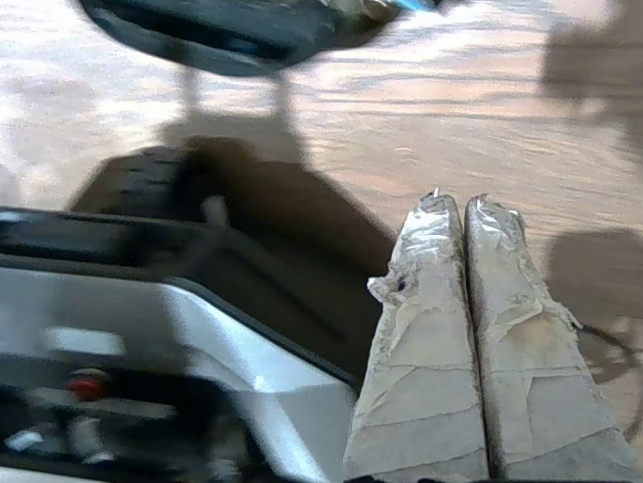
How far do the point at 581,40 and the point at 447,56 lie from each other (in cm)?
12.1

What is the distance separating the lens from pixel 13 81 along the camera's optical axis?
67.2 centimetres

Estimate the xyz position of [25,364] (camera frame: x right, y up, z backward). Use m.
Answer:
(-0.239, -0.101, -0.498)

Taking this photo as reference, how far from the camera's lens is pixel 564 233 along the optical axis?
57.0 centimetres

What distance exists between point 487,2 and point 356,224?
27.2 cm

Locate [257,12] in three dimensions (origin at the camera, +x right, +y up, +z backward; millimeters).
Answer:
(-41, 150, -379)

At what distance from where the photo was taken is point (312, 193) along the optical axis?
25.01 inches

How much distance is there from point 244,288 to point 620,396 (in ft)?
1.704

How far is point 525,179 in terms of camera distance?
0.553 metres

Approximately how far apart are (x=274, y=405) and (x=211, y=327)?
3.26 inches

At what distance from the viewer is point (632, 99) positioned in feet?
1.578

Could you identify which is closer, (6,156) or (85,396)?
(85,396)

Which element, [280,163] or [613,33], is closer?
[613,33]

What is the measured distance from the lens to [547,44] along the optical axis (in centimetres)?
48.1

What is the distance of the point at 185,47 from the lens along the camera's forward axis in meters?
0.416

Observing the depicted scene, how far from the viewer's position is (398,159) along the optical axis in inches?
22.95

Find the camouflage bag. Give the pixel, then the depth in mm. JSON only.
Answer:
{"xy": [238, 5], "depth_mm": 378}
